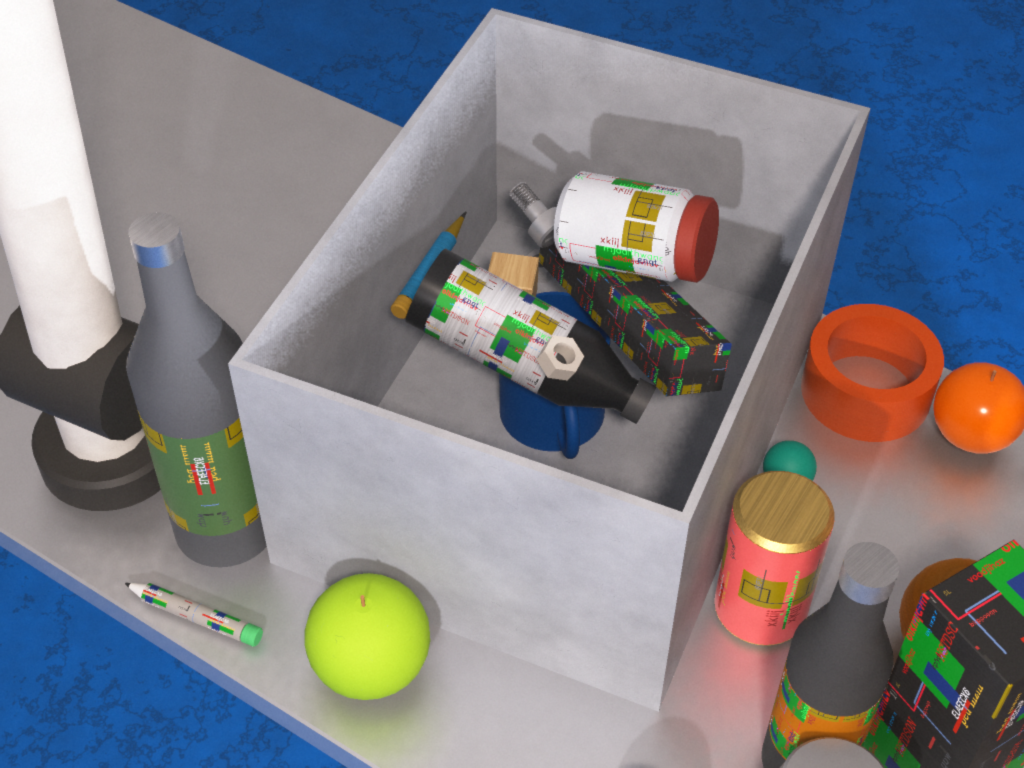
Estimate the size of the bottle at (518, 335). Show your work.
Real size: about 17.8 cm
Opposite edges: (421, 282), (646, 405)
Size in the image = sqrt((646 - 421)^2 + (405 - 282)^2) = 256 px
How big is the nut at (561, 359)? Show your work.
Real size: about 2.7 cm
Opposite edges: (546, 343), (574, 372)
Size in the image = sqrt((574 - 546)^2 + (372 - 343)^2) = 40 px
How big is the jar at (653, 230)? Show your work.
Real size: about 11.5 cm
Opposite edges: (556, 214), (716, 241)
Size in the image = sqrt((716 - 556)^2 + (241 - 214)^2) = 162 px
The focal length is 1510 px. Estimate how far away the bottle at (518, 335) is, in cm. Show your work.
Depth = focal length * real size / size in the image = 1510 * 17.8 / 256 = 105.0 cm
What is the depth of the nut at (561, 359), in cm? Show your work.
Depth = focal length * real size / size in the image = 1510 * 2.7 / 40 = 101.9 cm
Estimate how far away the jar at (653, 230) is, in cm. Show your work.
Depth = focal length * real size / size in the image = 1510 * 11.5 / 162 = 107.2 cm
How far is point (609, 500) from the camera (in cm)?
86.9
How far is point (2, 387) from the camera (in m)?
1.07
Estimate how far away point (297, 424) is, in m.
0.95
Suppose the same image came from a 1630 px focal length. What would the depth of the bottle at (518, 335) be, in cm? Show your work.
Depth = focal length * real size / size in the image = 1630 * 17.8 / 256 = 113.3 cm
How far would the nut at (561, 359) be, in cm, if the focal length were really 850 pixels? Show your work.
Depth = focal length * real size / size in the image = 850 * 2.7 / 40 = 57.4 cm
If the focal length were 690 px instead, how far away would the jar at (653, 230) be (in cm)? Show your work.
Depth = focal length * real size / size in the image = 690 * 11.5 / 162 = 49.0 cm
